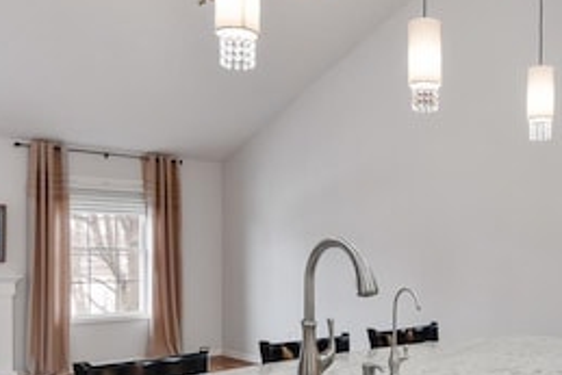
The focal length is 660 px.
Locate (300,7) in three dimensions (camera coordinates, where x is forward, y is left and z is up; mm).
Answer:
(5629, -202, 1447)

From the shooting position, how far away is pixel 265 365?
231cm

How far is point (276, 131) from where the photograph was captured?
7.43 metres

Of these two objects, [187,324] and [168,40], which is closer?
[168,40]

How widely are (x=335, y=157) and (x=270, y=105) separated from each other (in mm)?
1050

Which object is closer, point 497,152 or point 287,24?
point 497,152

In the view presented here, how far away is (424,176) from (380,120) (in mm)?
777

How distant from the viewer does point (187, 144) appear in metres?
7.78

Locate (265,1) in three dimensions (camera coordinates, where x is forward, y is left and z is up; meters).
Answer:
(5.44, 0.07, 1.43)

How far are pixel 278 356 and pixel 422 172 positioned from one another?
3.30 meters

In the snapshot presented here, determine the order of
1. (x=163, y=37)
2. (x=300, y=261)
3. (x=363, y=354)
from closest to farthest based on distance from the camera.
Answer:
1. (x=363, y=354)
2. (x=163, y=37)
3. (x=300, y=261)

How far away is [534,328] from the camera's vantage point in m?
4.48

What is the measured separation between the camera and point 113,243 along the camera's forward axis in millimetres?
7857

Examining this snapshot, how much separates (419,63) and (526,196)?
8.55 feet

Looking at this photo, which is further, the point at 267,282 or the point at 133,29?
the point at 267,282

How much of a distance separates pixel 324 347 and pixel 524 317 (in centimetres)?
284

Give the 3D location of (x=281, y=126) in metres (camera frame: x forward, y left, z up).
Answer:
(7.36, -0.05, 0.63)

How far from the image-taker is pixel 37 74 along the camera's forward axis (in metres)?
6.08

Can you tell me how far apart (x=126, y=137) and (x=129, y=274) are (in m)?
1.59

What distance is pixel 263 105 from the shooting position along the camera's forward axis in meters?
7.12

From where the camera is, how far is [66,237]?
7.32 m

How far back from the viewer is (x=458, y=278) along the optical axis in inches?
201

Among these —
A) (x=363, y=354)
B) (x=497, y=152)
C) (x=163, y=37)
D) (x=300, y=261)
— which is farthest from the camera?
(x=300, y=261)
